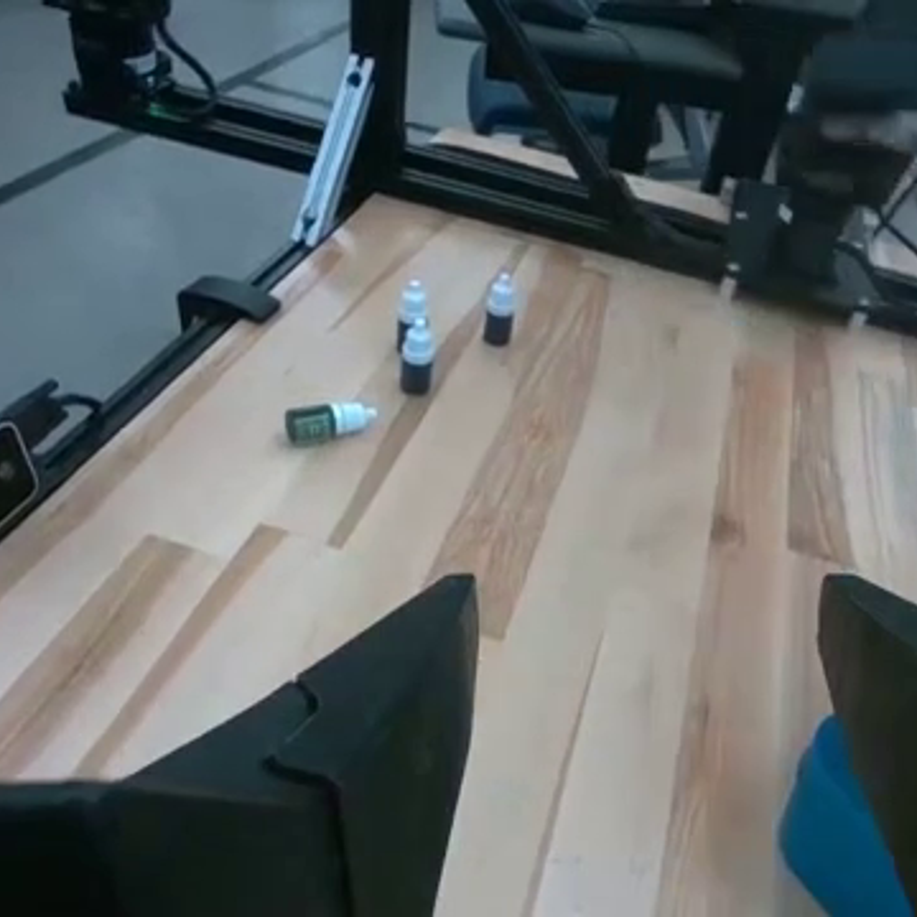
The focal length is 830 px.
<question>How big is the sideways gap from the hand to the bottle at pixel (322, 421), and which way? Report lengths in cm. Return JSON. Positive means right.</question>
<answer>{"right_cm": -14.6}</answer>
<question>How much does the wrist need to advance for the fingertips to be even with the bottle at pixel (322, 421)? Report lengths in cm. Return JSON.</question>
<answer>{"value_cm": 33.3}</answer>
